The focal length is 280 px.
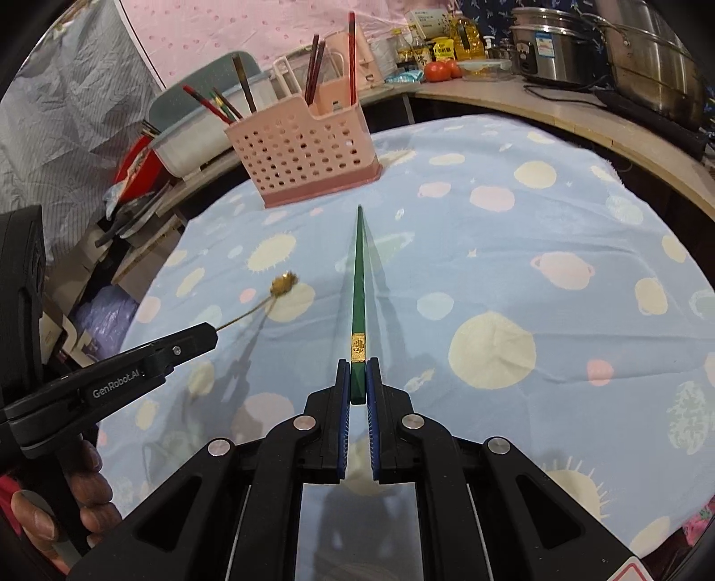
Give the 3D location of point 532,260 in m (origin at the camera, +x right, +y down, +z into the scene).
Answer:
(0.130, -0.031, 0.179)

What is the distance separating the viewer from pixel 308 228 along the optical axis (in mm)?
307

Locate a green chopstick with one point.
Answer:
(359, 277)

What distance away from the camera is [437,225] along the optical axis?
0.780ft

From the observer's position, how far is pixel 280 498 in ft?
0.153

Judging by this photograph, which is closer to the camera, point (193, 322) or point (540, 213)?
point (540, 213)

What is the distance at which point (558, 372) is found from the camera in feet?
0.403

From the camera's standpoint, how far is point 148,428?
7.34 inches

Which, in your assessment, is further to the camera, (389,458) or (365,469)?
(365,469)

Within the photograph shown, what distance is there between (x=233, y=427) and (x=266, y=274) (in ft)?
0.518

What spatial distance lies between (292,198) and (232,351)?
0.811 feet

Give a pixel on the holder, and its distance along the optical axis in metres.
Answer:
(304,157), 0.320 metres

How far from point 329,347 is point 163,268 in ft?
1.266

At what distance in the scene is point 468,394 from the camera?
136mm

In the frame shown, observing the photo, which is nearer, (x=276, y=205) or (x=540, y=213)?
(x=540, y=213)

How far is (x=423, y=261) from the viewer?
0.213 meters

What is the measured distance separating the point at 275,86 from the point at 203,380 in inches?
32.78

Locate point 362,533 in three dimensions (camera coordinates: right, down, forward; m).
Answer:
(0.002, 0.117, 0.103)

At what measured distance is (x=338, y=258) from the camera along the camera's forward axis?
25.1 centimetres
